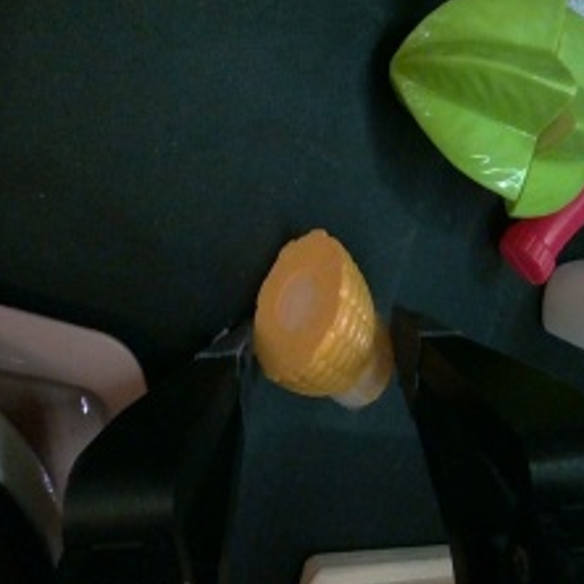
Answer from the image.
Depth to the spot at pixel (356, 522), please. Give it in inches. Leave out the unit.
7.4

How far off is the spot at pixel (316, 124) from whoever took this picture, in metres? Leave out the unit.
0.139

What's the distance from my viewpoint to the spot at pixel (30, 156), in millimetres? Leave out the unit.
114

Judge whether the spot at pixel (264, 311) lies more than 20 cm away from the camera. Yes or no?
no

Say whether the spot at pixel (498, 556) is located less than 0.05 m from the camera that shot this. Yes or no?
no

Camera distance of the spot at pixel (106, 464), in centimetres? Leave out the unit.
7.4

